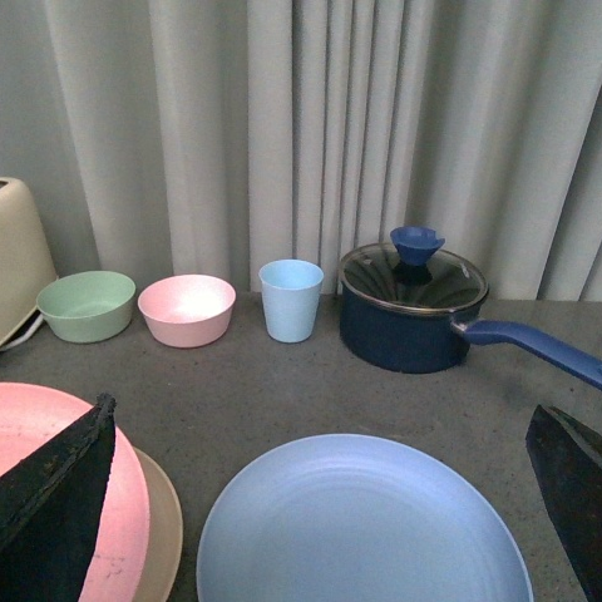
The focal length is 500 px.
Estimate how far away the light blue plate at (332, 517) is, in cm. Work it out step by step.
Real size ≈ 21.3 cm
Edges: (208, 517), (499, 517)
Apparent size = 499 − 208 = 291 px
Depth = focal length × real size ÷ apparent size = 500 × 21.3 ÷ 291 = 36.6 cm
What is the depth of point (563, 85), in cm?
54.8
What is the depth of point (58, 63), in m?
0.553
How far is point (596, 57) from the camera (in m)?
0.517
